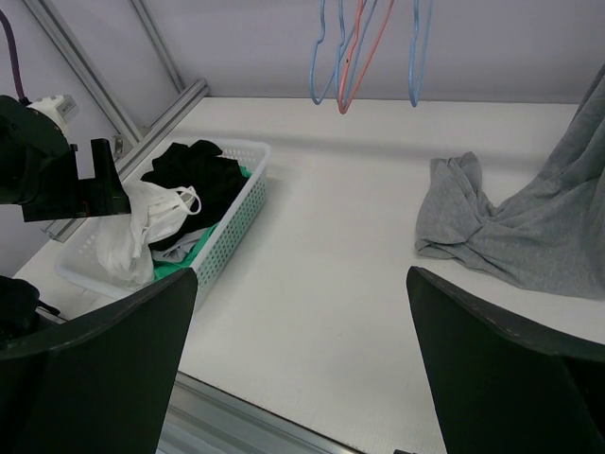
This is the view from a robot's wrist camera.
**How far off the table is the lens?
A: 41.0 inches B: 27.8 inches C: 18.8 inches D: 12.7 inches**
C: 18.8 inches

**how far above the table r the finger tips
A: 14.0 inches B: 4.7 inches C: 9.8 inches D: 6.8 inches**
A: 14.0 inches

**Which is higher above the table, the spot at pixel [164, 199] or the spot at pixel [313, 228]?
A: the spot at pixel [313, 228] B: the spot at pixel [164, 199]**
B: the spot at pixel [164, 199]

